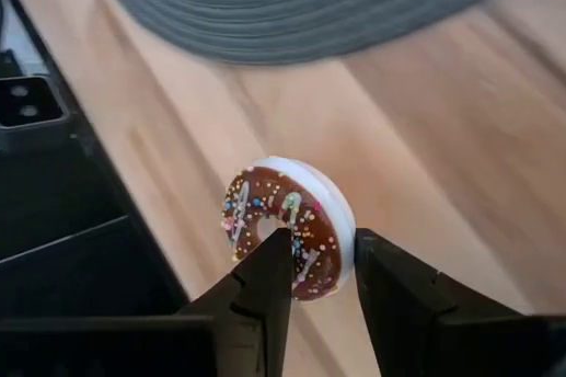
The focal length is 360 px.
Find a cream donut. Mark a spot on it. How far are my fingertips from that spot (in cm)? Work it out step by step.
Where the fingertips would meet: pixel (326, 242), depth ≈ 10.9 cm
Cream donut: pixel (280, 194), depth ≈ 10.5 cm
Ahead = object depth - fingertip depth = 10.5 - 10.9 = -0.4 cm
Right of the fingertips ≈ -1.4 cm
Down from the fingertips ≈ -1.5 cm
Total distance = sqrt(ahead^2 + right^2 + down^2) = sqrt((-0.4)^2 + (-1.4)^2 + (-1.5)^2) = 2.1 cm
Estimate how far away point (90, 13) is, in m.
0.222
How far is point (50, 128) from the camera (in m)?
0.253
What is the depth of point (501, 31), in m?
0.094
